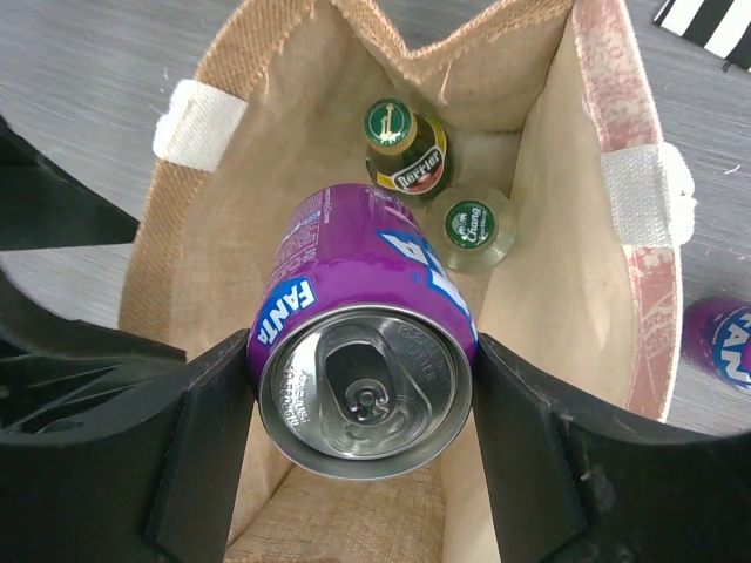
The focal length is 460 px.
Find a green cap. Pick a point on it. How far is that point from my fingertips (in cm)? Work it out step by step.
Where the fingertips would meet: pixel (362, 342), depth: about 14.9 cm
Green cap: pixel (471, 222), depth: about 25.4 cm
Forward = object depth - fingertip depth = 25.4 - 14.9 = 10.5 cm
Right of the fingertips: about 5.8 cm
Down from the fingertips: about -5.3 cm
Distance = sqrt(forward^2 + right^2 + down^2) = sqrt(10.5^2 + 5.8^2 + (-5.3)^2) = 13.1 cm
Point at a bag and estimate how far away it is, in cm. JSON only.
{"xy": [538, 90], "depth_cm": 25.9}
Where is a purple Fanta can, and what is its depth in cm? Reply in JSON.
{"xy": [716, 323], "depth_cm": 34.0}
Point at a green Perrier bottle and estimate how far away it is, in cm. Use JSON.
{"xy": [403, 147], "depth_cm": 24.8}
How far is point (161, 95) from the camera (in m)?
0.47
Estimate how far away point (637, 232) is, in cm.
17.8
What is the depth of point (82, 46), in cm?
48.6
